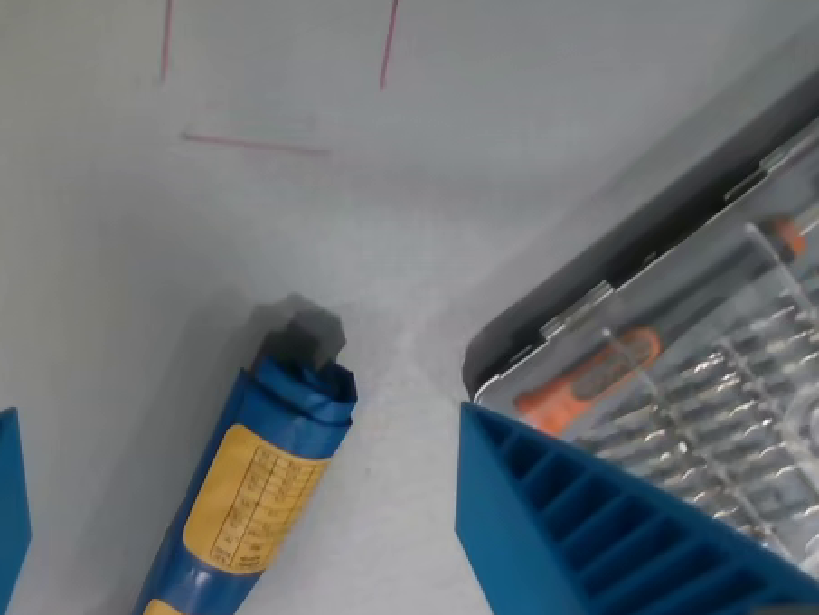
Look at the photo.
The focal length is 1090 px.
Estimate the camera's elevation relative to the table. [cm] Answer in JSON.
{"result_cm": 33.2}
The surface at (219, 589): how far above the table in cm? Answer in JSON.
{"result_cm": 3.3}
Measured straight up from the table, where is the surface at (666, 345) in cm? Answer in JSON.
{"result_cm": 1.6}
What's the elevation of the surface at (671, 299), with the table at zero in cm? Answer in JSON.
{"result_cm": 1.5}
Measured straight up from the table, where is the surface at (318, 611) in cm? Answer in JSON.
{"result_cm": 0.0}
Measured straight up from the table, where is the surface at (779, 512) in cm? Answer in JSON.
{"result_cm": 2.2}
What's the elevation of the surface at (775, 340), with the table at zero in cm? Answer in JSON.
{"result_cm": 1.7}
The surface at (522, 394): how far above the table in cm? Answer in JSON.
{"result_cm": 1.6}
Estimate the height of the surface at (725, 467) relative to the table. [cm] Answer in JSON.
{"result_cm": 1.7}
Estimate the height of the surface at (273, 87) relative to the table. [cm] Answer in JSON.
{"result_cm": 0.0}
